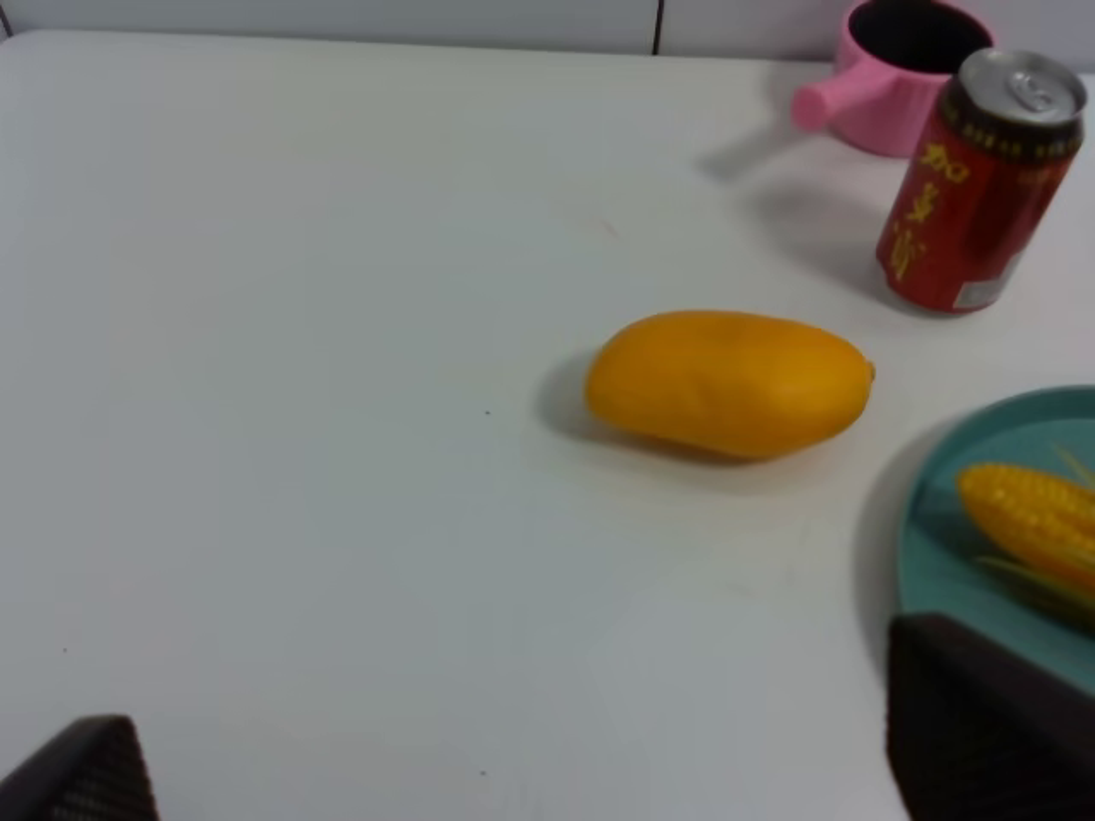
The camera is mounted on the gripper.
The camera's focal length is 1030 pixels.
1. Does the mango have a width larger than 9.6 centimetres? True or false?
false
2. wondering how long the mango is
About 12.0 centimetres, I think.
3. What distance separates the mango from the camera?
43.8 centimetres.
